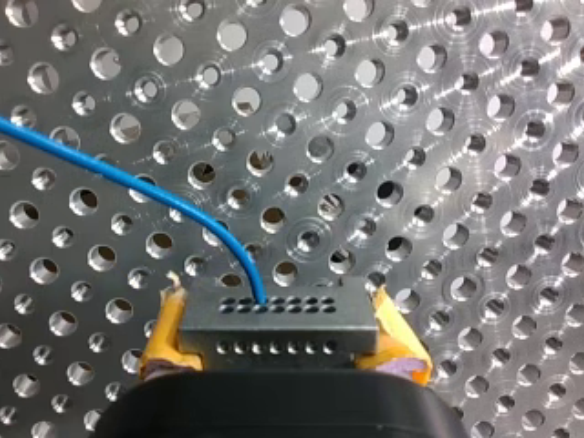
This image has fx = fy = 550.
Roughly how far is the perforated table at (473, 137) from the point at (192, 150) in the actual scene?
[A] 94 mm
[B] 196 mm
[A]
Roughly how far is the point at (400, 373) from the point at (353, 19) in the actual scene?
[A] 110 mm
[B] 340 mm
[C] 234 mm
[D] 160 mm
[A]
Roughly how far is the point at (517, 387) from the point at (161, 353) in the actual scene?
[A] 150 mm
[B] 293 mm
[A]
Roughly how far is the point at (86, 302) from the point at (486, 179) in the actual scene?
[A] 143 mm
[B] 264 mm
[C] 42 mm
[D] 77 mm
[A]
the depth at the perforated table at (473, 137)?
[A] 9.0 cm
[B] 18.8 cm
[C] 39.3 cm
[B]
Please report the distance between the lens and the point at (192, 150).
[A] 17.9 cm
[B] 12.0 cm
[A]
